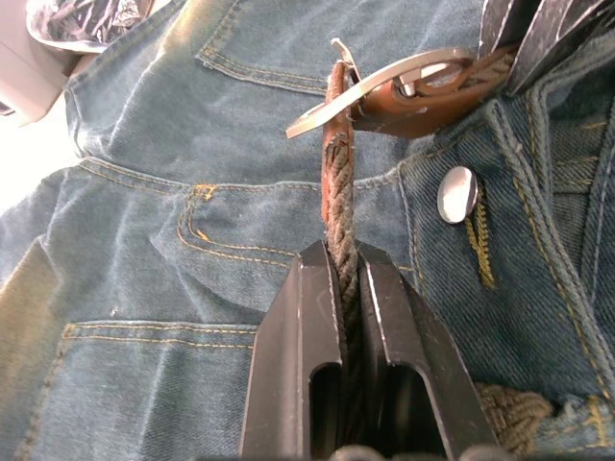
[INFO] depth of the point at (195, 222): 19.1 centimetres
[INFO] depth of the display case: not in the image
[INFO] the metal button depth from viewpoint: 10.8 centimetres
